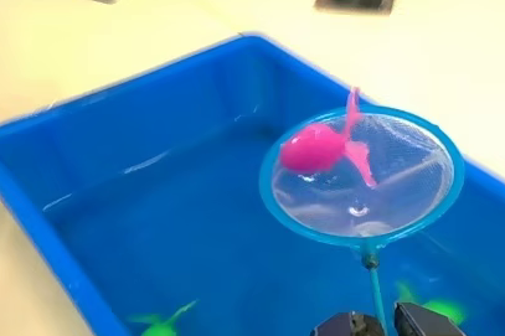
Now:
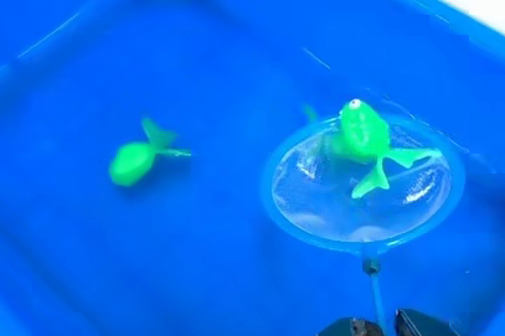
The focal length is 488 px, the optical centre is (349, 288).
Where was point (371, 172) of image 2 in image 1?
moved
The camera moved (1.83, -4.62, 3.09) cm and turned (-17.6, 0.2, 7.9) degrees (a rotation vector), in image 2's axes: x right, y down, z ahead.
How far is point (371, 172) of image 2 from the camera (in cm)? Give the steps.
Same point in image 1: it moved, so can't triangulate
Estimated depth ≈ 18.0 cm
